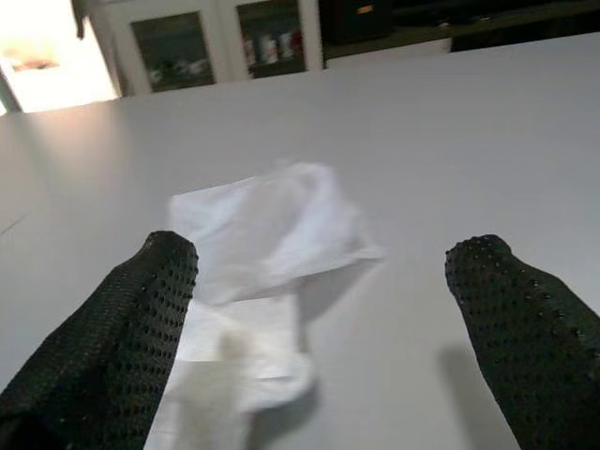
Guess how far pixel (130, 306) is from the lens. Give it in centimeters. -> approximately 6.6 cm
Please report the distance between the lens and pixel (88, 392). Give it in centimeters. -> approximately 5.7 cm
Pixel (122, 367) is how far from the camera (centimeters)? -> approximately 6.2 cm
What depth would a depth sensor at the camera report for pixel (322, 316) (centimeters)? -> approximately 16.0 cm
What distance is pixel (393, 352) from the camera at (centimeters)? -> approximately 14.3 cm
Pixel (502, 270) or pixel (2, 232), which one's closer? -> pixel (502, 270)
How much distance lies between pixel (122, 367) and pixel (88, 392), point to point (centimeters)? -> approximately 0.6 cm
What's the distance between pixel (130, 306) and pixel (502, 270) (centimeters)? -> approximately 7.4 cm
